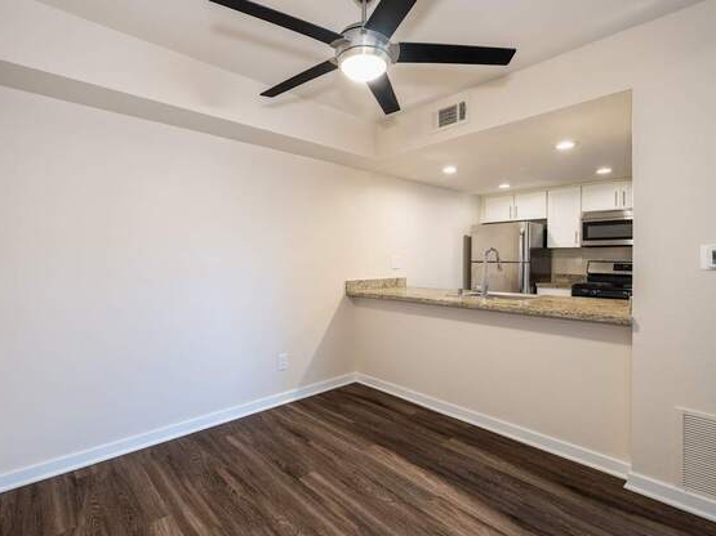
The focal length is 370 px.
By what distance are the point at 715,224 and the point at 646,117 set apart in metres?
0.62

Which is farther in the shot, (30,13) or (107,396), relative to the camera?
(107,396)

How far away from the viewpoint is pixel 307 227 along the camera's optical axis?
3.22 m

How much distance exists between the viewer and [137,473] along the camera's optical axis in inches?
80.8

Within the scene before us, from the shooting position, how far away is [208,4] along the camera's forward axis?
1.78 metres

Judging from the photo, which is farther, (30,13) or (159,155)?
(159,155)

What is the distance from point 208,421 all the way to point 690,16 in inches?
143

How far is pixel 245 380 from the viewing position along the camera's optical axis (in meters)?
2.85

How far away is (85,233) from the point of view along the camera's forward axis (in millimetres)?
2103

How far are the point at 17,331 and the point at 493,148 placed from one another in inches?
134

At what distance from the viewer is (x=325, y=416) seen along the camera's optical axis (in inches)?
111

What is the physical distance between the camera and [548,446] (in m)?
2.38

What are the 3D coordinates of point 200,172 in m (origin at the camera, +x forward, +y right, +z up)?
(2.57, -1.13, 0.68)

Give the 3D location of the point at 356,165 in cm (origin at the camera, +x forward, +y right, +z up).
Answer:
(353, -2, 98)

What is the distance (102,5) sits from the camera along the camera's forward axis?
1.78 meters

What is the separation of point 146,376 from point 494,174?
3.68 metres

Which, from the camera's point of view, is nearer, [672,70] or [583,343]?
[672,70]

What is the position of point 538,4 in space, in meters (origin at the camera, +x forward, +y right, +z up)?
(1.83, 0.88, 1.29)

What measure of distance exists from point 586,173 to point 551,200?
0.75 m

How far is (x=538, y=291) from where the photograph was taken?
4679 mm

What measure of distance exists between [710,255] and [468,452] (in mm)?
1636
